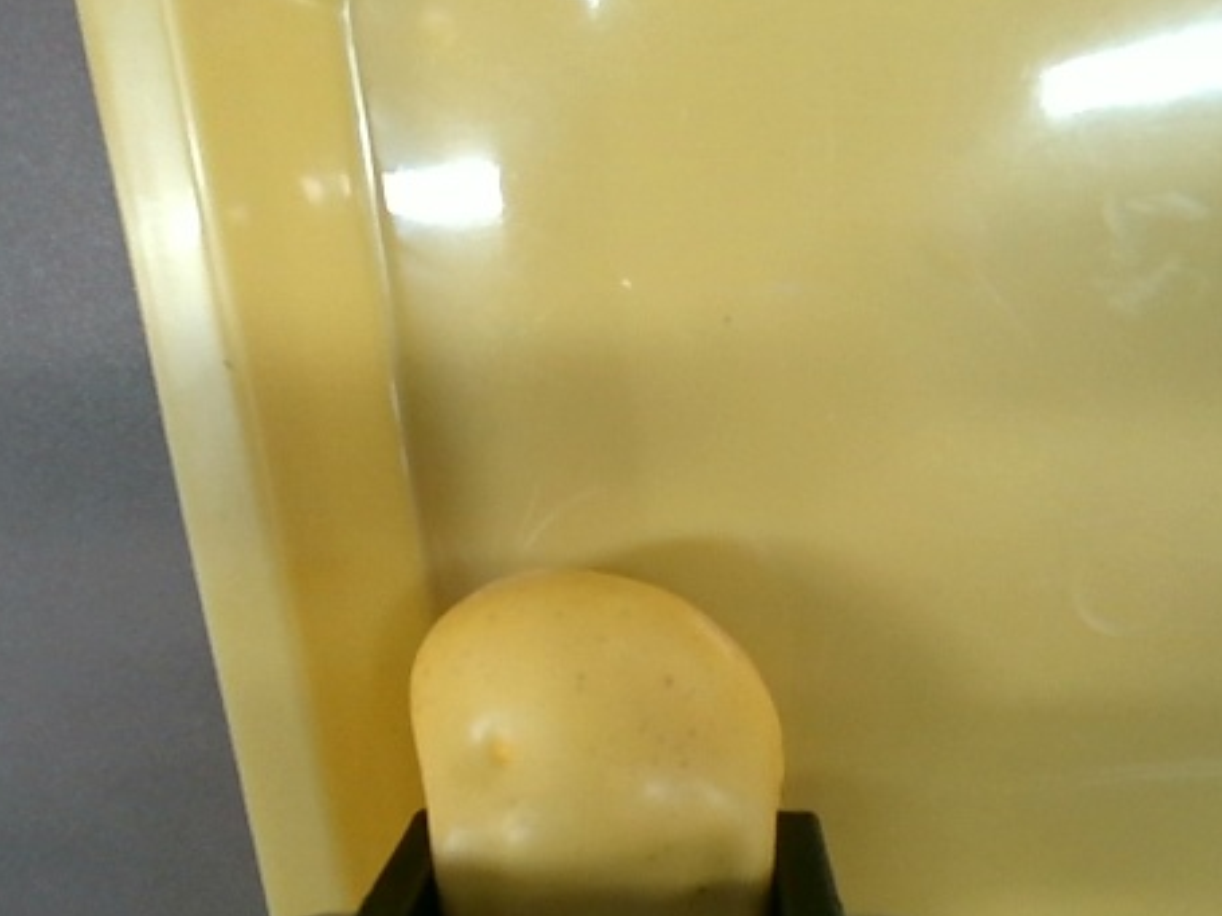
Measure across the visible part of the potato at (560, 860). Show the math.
Physical span ≈ 4.6 cm
Opposite edges: (433, 860), (774, 860)
Apparent span = 774 − 433 = 341 px
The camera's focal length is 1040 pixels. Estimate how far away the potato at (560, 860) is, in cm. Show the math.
Distance from the camera = focal length × physical span ÷ apparent span = 1040 × 4.6 ÷ 341 = 14.0 cm
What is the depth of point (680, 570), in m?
0.183
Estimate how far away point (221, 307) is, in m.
0.159
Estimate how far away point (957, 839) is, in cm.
18.6
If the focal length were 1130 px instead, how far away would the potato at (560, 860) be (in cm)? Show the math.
Distance from the camera = focal length × physical span ÷ apparent span = 1130 × 4.6 ÷ 341 = 15.2 cm
